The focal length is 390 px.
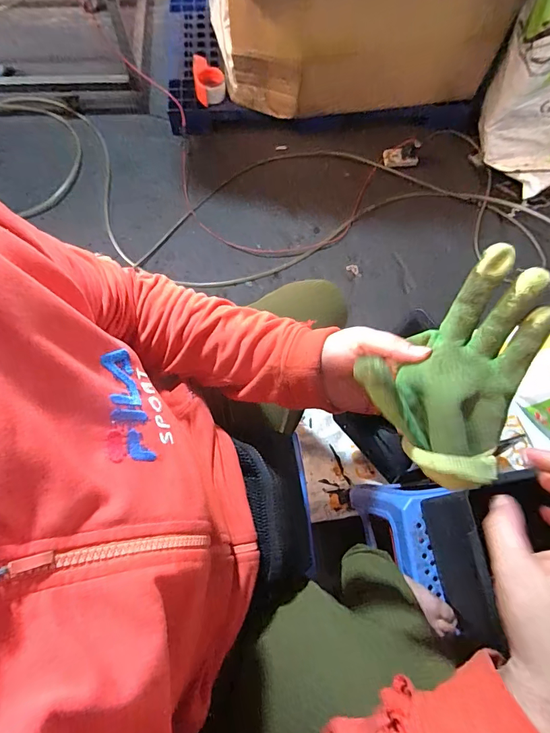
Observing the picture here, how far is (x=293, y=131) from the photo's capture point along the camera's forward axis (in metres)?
1.319

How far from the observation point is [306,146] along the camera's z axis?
1.329 m

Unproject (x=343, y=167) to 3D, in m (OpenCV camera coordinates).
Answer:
(0.229, -0.661, 1.336)

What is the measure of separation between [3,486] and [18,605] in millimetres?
54

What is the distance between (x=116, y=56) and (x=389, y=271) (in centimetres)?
119.8

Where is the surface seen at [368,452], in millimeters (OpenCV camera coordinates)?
(243, 226, 993)

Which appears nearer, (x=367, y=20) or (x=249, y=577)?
(x=249, y=577)

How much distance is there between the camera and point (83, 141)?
140.2 centimetres

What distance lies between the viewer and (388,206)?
1292mm

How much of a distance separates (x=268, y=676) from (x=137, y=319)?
351 millimetres

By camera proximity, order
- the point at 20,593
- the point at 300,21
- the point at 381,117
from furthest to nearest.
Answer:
the point at 381,117 → the point at 300,21 → the point at 20,593

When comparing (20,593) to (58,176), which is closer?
(20,593)

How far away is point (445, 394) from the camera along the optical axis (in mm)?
272

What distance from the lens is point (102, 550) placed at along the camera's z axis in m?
0.197

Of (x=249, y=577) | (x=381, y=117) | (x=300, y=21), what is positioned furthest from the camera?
(x=381, y=117)

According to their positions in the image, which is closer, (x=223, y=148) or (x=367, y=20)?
(x=367, y=20)

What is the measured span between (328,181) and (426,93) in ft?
1.349

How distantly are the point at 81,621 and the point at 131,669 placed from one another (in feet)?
0.105

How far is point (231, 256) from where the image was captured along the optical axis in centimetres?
121.7

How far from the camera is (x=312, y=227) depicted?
126.6 cm

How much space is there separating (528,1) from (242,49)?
0.821 m

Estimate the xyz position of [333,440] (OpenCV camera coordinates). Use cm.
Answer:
(15.6, 19.7, 101.0)

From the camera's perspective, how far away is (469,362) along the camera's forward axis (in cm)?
28.2
